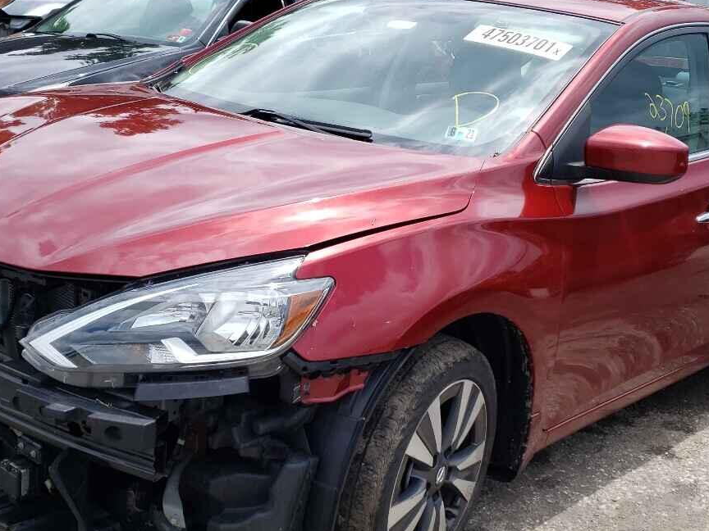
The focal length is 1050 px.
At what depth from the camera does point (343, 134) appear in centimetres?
321

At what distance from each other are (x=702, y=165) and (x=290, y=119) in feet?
5.00

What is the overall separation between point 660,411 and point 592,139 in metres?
1.91

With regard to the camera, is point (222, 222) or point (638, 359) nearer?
point (222, 222)

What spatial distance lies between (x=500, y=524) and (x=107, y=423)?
5.24 ft

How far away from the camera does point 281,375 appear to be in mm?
2410

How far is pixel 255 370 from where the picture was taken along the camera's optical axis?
7.63 ft

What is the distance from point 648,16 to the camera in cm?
366

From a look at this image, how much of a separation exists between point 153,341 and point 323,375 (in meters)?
0.41

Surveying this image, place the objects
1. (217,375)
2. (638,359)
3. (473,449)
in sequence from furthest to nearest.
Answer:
1. (638,359)
2. (473,449)
3. (217,375)

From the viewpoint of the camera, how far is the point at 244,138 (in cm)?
310

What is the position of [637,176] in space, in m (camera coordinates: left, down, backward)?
(-0.82, -0.26, -3.03)

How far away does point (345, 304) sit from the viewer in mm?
2461

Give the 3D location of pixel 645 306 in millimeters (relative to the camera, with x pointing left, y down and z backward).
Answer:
(-991, 141, -3578)

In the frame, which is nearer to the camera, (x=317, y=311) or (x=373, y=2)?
(x=317, y=311)

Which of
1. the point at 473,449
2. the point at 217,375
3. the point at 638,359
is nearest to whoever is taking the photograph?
the point at 217,375

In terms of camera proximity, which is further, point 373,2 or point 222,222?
point 373,2

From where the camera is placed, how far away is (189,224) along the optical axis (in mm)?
2502

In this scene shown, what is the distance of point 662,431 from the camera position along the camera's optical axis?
4.35m

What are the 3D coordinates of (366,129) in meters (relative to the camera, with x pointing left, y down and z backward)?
(-0.04, -0.42, -3.24)

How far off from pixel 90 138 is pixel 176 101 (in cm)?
58

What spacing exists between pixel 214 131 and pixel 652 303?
160 cm

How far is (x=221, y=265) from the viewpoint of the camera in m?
2.42
